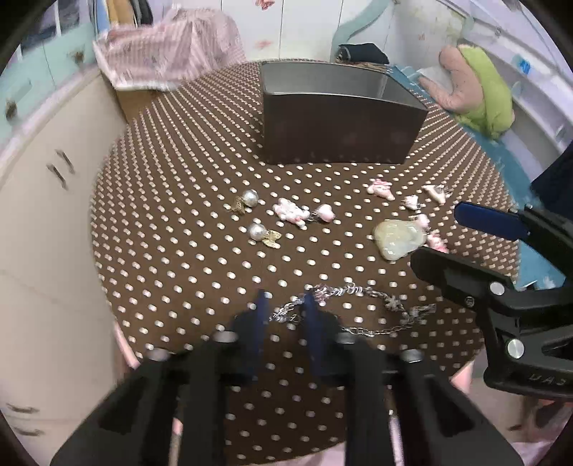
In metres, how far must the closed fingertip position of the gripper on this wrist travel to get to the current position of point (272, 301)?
0.009

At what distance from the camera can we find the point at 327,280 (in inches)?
5.44

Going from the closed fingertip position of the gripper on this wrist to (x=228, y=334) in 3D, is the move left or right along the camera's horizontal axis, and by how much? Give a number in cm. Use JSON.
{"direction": "left", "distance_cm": 2.3}

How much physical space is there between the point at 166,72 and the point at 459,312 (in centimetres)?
105.0

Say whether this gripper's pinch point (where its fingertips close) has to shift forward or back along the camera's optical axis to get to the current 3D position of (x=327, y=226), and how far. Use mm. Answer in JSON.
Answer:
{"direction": "forward", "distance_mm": 27}

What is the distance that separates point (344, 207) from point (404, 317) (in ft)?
0.307

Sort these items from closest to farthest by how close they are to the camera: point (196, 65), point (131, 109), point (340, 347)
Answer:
1. point (340, 347)
2. point (196, 65)
3. point (131, 109)

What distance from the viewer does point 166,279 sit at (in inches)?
5.24

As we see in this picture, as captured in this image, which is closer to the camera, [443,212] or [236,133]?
[443,212]

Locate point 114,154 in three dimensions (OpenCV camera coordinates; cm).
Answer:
(-22.0, -10.9, 20.2)

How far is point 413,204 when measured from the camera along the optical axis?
163 millimetres

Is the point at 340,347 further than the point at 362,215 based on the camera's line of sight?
No

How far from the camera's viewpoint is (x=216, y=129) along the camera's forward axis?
0.216 meters

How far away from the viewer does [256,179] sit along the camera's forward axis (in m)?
0.179

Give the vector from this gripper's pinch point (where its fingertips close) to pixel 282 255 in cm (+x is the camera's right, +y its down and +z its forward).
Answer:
(-0.3, -2.5, 1.5)

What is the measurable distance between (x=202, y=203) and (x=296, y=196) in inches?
2.92

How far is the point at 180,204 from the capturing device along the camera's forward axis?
6.46 inches

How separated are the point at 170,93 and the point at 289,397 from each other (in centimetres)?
44.0

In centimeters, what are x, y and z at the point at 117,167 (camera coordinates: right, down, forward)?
(-19.5, -8.3, 18.9)

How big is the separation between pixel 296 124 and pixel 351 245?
0.099 meters

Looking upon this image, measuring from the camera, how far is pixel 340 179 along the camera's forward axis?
0.597 feet

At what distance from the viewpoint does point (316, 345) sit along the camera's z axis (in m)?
0.081

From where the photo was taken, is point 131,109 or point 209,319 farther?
point 131,109

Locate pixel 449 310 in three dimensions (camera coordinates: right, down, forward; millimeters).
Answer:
(122, 52, 127)

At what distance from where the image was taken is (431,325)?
12.2 cm

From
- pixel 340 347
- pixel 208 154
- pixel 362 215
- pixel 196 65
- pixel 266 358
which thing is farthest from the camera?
pixel 196 65

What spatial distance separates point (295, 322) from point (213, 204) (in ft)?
0.347
